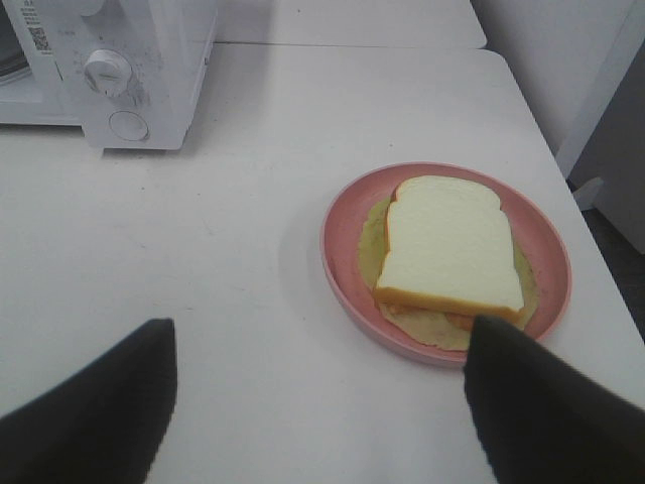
(1) Tell me the distance from the viewpoint to the surface at (328, 40).
Solution: The camera is 71.1 centimetres from the surface at (328, 40).
(2) Depth to the surface at (51, 117), please.
Solution: Roughly 48.9 centimetres from the viewpoint.
(3) How much distance separates the camera from the surface at (111, 241)?
Solution: The surface at (111, 241) sits about 45.7 centimetres away.
(4) Give the depth of the sandwich @ (450, 245) relative to the camera.
Solution: It's roughly 39.8 centimetres from the lens.
(5) Let me know the depth of the surface at (445, 276).
Solution: The surface at (445, 276) sits about 38.0 centimetres away.
(6) how far between the surface at (51, 117) and the sandwich @ (450, 245)
Solution: It comes to 39.2 centimetres.
(7) Work out how far the surface at (37, 213) is from the camera's viewpoint.
Solution: The surface at (37, 213) sits about 47.7 centimetres away.
(8) how far apart the surface at (545, 295) and the surface at (111, 241)
Solution: 37.6 centimetres or so.
